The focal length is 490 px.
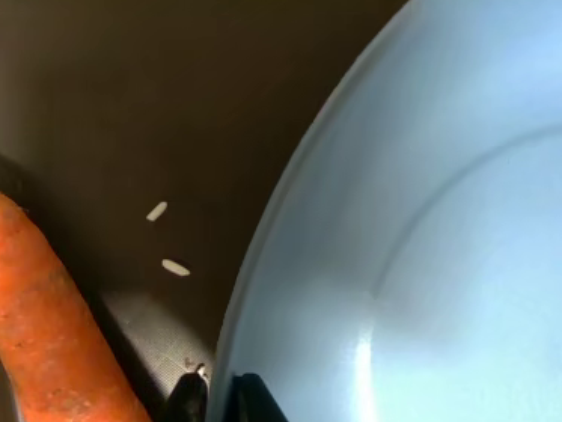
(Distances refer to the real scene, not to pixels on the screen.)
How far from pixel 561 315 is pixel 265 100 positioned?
0.09m

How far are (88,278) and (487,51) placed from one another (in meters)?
0.10

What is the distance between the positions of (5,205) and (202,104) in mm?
50

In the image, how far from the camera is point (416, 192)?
0.361 feet

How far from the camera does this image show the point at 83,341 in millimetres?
101

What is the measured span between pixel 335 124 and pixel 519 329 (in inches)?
2.62

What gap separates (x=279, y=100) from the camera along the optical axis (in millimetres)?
119

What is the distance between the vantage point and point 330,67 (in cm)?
12.1

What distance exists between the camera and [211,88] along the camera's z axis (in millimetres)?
116

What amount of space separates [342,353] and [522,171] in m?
0.06

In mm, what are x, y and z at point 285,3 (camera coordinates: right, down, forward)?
(1, -49, 117)

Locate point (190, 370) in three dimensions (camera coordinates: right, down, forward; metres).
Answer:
(-0.023, 0.040, 0.121)

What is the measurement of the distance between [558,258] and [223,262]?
0.08 meters

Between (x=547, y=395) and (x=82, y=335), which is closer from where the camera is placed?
(x=82, y=335)

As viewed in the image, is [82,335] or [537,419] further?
[537,419]

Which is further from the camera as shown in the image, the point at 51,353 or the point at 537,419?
the point at 537,419

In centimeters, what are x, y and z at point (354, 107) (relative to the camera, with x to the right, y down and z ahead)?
(1.5, -2.1, 10.4)

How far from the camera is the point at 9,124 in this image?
0.352ft

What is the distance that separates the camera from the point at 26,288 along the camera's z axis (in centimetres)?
9.7

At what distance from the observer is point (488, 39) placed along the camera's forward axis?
10.5 centimetres

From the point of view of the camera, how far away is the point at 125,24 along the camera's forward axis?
11.0 centimetres
